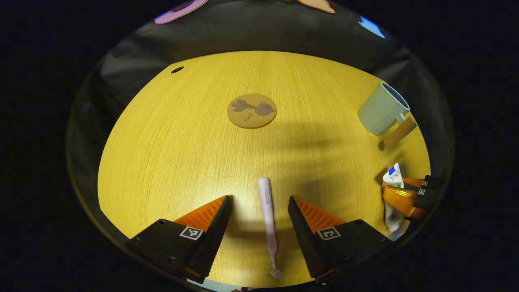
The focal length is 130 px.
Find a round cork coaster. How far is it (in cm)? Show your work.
Pixel: (251, 110)
Edge pixels: (227, 111), (277, 111)
Size in the image = 277 − 227 = 50 px
True size ≈ 8.6 cm
Depth = focal length × true size / size in the image = 130 × 8.6 / 50 = 22.4 cm
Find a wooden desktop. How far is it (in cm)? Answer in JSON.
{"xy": [170, 154], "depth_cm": 18.0}
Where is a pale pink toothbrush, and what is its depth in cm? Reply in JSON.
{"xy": [268, 211], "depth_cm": 13.6}
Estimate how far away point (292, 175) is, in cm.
16.6
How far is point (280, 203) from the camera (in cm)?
14.8
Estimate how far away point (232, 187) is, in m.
0.159
